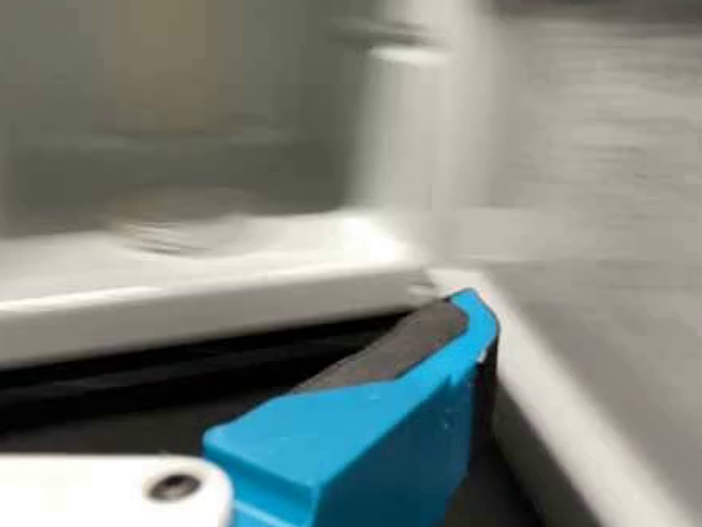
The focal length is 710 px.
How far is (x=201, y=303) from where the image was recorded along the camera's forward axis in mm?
349

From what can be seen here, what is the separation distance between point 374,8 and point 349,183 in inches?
3.51

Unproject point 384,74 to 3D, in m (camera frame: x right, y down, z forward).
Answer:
(0.017, -0.096, 0.358)

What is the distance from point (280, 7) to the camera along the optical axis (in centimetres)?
33.1

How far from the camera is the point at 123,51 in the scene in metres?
0.319

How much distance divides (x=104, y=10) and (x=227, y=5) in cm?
5.3

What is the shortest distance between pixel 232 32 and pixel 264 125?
4.6 centimetres

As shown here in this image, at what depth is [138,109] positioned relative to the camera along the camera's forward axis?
330 mm

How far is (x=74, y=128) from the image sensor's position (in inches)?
12.85

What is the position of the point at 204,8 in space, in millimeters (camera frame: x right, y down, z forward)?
(-66, -115, 321)

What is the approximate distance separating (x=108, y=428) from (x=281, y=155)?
161 mm

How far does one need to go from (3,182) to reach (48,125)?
1.29 inches

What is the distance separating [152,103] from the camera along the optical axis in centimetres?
33.0

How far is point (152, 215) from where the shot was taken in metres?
0.350

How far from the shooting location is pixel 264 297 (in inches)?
14.03

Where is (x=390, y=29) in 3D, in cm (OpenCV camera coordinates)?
(2.0, -11.7, 35.1)

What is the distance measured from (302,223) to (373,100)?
74 mm

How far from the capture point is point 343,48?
0.348m
